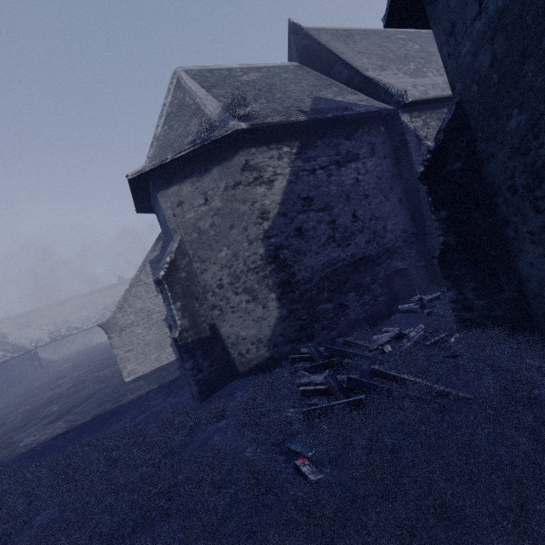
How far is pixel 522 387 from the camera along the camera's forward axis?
14.0 feet

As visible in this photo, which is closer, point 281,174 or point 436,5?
point 436,5

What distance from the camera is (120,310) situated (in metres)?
14.2

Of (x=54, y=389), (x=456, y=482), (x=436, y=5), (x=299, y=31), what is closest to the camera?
(x=456, y=482)

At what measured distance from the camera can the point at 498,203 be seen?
5.08 m

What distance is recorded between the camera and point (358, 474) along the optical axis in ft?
12.0

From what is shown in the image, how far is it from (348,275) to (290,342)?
9.55 ft

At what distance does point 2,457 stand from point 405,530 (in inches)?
539

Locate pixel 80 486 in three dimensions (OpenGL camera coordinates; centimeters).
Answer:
(-396, -442, -562)

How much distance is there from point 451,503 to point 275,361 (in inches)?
237

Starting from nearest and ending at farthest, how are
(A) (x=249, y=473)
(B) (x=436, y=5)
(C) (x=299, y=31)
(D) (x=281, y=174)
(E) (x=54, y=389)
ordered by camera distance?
(A) (x=249, y=473), (B) (x=436, y=5), (D) (x=281, y=174), (C) (x=299, y=31), (E) (x=54, y=389)

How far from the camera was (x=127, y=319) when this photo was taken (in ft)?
46.8

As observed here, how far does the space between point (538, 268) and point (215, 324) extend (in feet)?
26.2

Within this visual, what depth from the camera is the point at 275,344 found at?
28.2 ft

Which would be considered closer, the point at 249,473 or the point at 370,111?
the point at 249,473

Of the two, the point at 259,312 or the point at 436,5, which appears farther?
the point at 259,312

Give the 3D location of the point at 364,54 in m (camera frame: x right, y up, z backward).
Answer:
(4.10, 9.76, -12.22)

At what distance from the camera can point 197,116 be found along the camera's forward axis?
8.71 meters

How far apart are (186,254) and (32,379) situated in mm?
32216

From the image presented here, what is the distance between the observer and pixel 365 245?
9.45 m

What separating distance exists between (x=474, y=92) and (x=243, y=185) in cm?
555

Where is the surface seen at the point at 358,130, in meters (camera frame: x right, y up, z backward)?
(3.06, 5.07, -9.75)

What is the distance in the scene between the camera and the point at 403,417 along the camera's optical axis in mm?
4426
